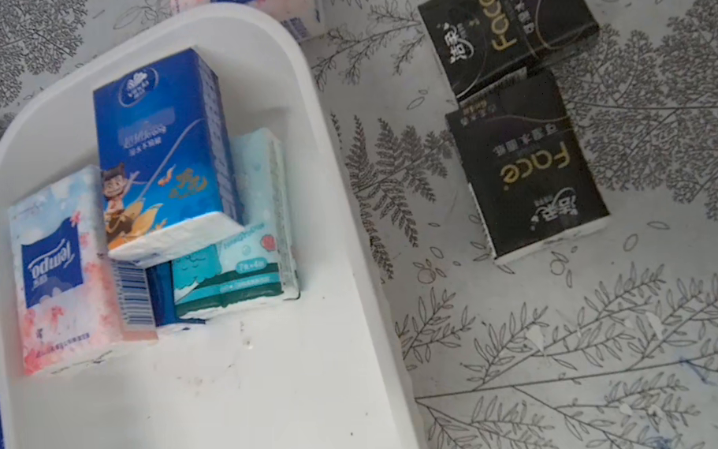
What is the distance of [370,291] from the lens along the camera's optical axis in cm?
17.7

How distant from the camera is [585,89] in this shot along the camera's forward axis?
23.2 centimetres

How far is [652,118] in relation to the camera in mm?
221

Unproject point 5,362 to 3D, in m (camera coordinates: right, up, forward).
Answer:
(-0.146, -0.054, 0.219)

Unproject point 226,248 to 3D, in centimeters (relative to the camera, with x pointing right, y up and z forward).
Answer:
(-5.8, -1.0, 23.4)

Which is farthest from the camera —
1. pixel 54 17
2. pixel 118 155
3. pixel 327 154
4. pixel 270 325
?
pixel 54 17

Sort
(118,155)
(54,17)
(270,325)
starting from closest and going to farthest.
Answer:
(118,155) < (270,325) < (54,17)

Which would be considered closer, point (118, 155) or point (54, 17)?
point (118, 155)

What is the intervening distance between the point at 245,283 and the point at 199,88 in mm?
79

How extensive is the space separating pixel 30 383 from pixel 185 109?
0.124 meters

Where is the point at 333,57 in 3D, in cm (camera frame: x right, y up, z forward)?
(-1.3, 7.8, 27.4)

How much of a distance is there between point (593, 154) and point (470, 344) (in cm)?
9.2

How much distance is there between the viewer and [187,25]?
223mm

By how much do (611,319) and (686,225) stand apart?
0.150 ft

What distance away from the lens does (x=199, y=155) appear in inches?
8.35

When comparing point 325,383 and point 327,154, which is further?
point 325,383

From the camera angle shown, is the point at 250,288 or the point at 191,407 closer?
the point at 250,288

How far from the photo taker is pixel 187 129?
21.6 cm

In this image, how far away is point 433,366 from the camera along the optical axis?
231 millimetres

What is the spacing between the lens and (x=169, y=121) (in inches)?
8.61

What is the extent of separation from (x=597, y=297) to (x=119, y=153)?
205 mm

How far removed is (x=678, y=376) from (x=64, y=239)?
10.01 inches

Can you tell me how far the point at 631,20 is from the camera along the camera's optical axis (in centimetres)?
23.1
